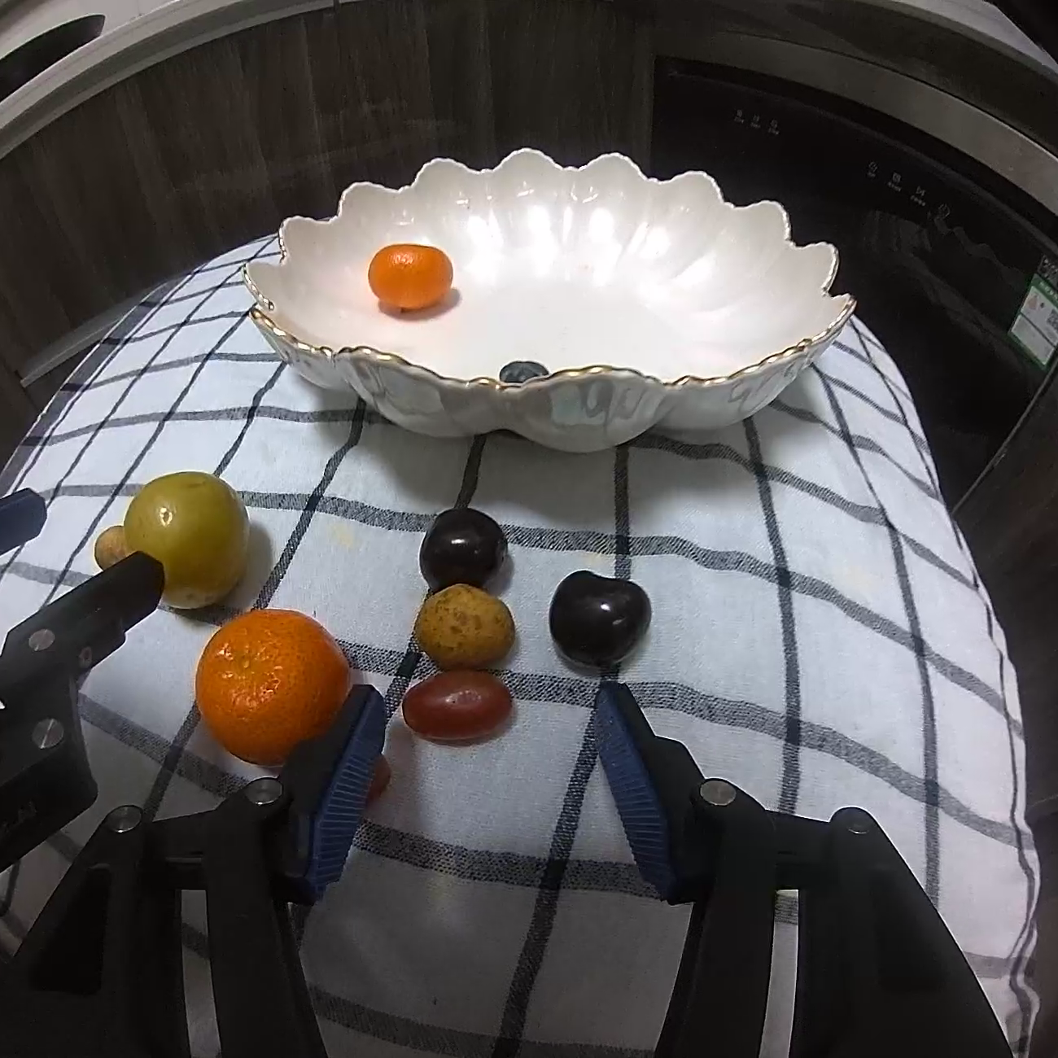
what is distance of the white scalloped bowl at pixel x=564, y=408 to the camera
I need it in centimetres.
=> 13.0 centimetres.
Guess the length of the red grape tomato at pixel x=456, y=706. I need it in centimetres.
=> 3.0 centimetres.
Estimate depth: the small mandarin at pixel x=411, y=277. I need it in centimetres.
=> 22.7 centimetres.
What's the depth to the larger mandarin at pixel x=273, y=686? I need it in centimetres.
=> 11.4 centimetres.
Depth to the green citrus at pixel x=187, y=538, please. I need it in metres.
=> 0.139 metres.
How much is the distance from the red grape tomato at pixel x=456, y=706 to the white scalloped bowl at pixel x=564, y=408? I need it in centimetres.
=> 8.5 centimetres.
